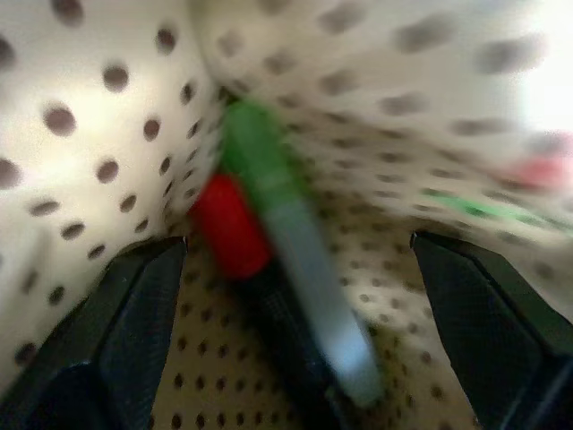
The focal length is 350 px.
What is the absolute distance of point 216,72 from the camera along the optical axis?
7.9 cm

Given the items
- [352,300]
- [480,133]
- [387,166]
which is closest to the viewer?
[480,133]

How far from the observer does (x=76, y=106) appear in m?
0.061

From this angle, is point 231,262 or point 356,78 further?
point 231,262

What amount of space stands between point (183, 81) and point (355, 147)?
42mm

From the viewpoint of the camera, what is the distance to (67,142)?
0.062 metres

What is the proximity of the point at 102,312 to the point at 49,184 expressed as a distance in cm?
2.5

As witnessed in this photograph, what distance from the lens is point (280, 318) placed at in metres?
0.122

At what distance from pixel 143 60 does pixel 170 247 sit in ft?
0.142

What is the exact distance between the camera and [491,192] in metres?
0.076

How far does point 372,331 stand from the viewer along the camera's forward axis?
12.7cm

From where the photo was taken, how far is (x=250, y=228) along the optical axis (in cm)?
11.6

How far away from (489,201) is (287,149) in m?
0.055

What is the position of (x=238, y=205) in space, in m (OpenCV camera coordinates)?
(-0.014, -0.003, 0.114)

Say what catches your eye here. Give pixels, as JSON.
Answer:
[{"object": "markers", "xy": [260, 197]}]

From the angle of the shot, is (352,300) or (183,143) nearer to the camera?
(183,143)

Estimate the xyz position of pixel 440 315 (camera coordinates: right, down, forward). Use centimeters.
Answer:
(3.9, 2.5, 8.6)

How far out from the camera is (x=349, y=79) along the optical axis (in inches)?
2.55
